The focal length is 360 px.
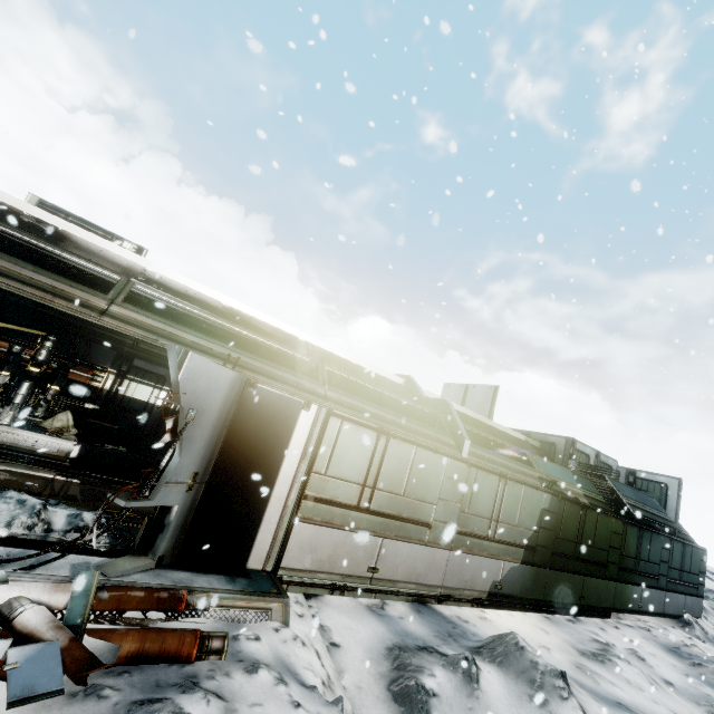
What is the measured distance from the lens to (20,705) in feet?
8.10

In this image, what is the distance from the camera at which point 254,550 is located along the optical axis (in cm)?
553

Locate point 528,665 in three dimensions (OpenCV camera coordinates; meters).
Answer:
(2.44, 4.39, 5.08)

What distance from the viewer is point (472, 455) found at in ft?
27.5

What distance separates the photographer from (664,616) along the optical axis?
1218cm

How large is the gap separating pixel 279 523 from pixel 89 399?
365 inches

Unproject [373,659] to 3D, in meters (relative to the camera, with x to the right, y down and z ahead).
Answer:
(0.22, 4.10, 4.83)

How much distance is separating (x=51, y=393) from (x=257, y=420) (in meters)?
7.69

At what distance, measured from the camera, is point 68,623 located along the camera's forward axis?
11.1 ft

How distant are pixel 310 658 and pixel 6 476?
7.04m

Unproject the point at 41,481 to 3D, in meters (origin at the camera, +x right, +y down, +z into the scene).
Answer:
(-6.52, 2.58, 7.39)

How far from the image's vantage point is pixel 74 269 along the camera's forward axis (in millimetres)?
9023

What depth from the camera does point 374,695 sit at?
4324 millimetres

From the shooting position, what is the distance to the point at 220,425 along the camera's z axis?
5.14 meters

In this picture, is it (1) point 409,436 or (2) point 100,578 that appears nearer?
(2) point 100,578

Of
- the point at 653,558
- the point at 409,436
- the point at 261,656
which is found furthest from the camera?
the point at 653,558

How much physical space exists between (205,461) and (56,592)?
6.30ft

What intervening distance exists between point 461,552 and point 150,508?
6834 mm

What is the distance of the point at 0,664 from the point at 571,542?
1121 centimetres

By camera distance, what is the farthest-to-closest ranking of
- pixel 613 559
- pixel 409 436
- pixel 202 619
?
pixel 613 559
pixel 409 436
pixel 202 619

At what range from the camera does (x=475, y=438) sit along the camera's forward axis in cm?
1536

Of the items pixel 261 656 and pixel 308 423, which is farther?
pixel 308 423

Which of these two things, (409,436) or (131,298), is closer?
(409,436)
